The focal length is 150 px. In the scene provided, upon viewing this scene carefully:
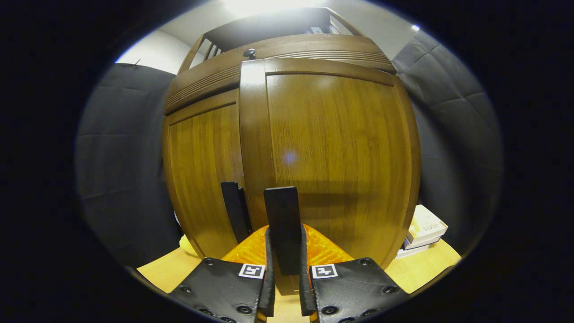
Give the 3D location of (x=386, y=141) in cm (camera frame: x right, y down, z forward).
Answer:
(15.0, -4.0, 18.1)

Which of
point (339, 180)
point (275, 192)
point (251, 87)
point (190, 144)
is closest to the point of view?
point (275, 192)

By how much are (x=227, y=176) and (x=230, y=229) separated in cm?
12.9

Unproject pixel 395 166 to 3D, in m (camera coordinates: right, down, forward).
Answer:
(0.171, 0.003, 0.185)

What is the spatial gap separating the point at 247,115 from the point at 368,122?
16.5 cm

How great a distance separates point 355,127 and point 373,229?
19.9 cm

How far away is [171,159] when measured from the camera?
262mm

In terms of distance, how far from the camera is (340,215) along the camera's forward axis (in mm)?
192

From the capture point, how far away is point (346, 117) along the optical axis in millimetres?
173

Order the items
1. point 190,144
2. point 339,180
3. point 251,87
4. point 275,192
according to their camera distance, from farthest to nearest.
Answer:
point 190,144, point 339,180, point 251,87, point 275,192

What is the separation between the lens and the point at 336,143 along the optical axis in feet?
0.579

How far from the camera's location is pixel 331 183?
184 mm

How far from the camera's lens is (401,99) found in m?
0.168

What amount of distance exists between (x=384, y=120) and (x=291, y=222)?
208mm

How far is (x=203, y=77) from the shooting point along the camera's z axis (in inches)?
8.86

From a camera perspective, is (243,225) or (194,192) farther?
(194,192)

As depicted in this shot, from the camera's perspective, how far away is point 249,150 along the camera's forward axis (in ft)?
0.533

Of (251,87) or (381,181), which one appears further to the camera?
(381,181)

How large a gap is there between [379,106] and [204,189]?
356mm

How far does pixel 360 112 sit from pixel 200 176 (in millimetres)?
307

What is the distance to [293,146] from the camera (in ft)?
0.565

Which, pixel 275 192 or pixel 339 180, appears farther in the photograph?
pixel 339 180

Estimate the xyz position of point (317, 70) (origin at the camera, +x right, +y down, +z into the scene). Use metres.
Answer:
(0.041, -0.151, 0.159)
